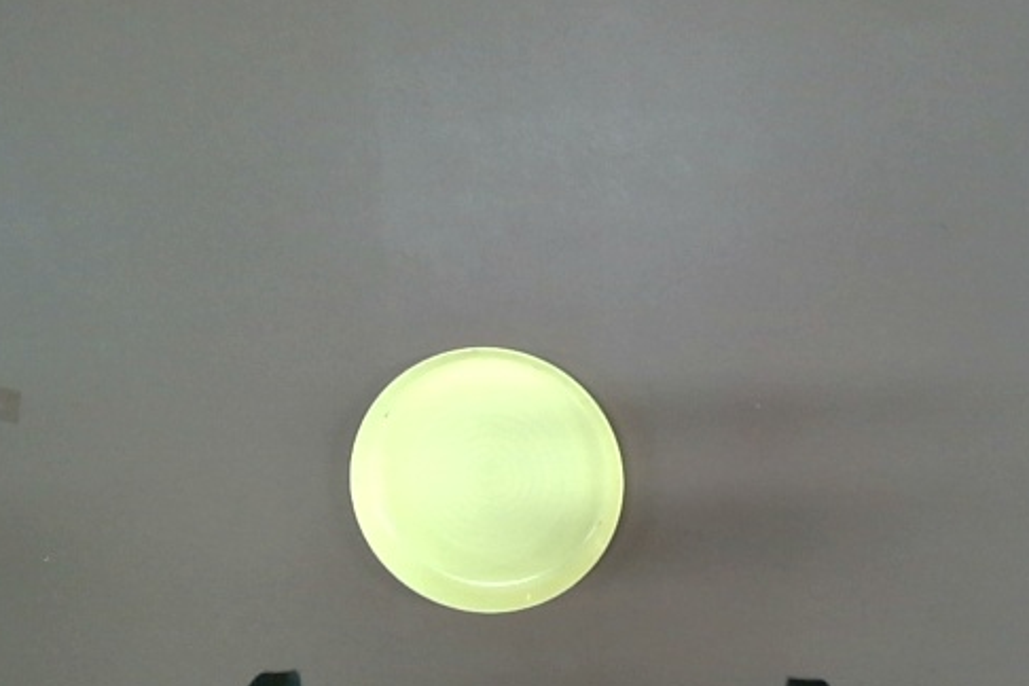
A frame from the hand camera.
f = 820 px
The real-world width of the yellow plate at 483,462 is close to 186mm.
